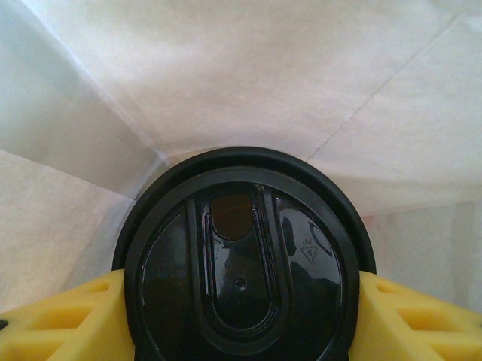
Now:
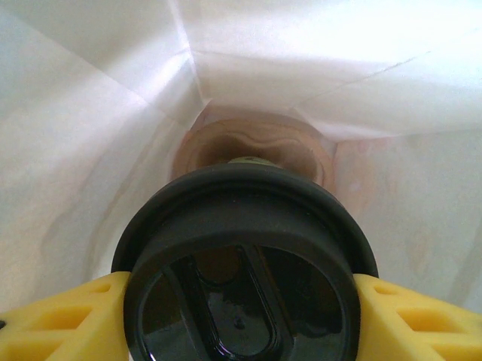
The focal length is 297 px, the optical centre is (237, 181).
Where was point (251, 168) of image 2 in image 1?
moved
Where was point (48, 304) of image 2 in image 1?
on the gripper
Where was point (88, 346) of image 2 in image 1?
on the gripper
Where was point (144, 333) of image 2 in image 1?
moved
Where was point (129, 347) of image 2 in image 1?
on the gripper
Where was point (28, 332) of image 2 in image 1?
on the gripper
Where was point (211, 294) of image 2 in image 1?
moved
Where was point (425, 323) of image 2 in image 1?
on the gripper
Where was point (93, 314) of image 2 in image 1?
on the gripper
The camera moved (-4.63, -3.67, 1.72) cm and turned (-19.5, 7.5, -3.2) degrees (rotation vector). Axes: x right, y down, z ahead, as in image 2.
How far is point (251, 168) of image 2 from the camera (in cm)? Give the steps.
In image 1: it moved, so can't triangulate
Depth ≈ 8.8 cm
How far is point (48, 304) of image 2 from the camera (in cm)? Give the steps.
In image 1: it moves with the camera, so can't triangulate
Depth ≈ 7.2 cm
